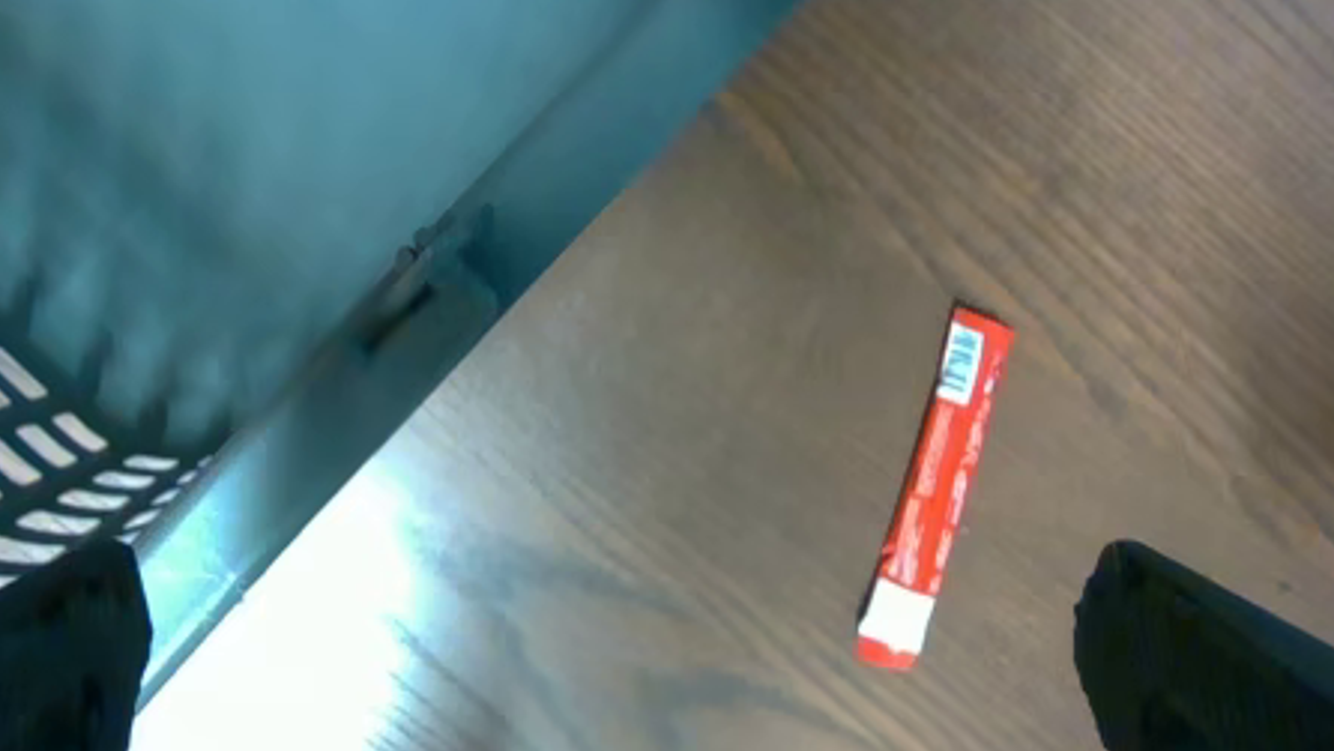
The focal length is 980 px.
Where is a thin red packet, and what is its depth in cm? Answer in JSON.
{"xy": [943, 468], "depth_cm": 42.9}
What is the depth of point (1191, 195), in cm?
45.4
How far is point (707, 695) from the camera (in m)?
0.414
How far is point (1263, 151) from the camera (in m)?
0.459
